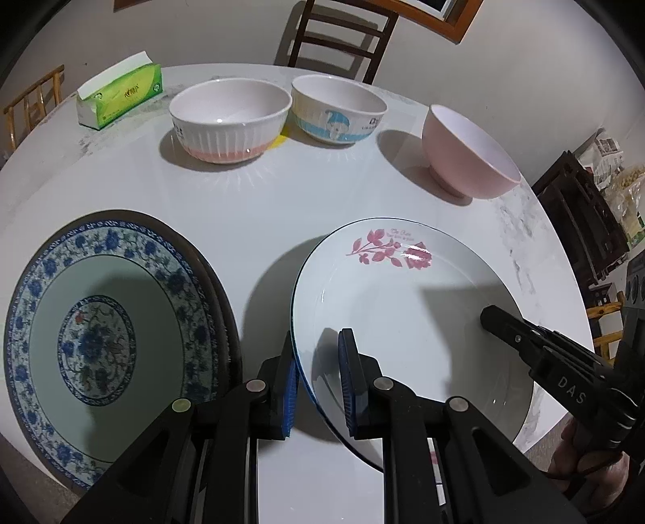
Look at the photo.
Which has the lower depth value, the surface at column 400, row 361 or the surface at column 227, row 383?

the surface at column 227, row 383

In this image, is the surface at column 273, row 121 over 90 mm away from the camera?

yes

How far from the surface at column 377, row 379 is the surface at column 329, row 67? Measure in mm.

1192 mm

Farther one, the surface at column 199, row 281 or the surface at column 377, row 379?

the surface at column 199, row 281

In this photo, does the surface at column 329, row 213 lie less than 490 mm from the point the shot was taken from?

yes

Work out how far the surface at column 329, row 67 is from the camera's viewpoint. Measure in mm.

807 mm

how far is the surface at column 329, row 213 from the surface at column 400, row 361 in real life
Measure in mm.

135 mm

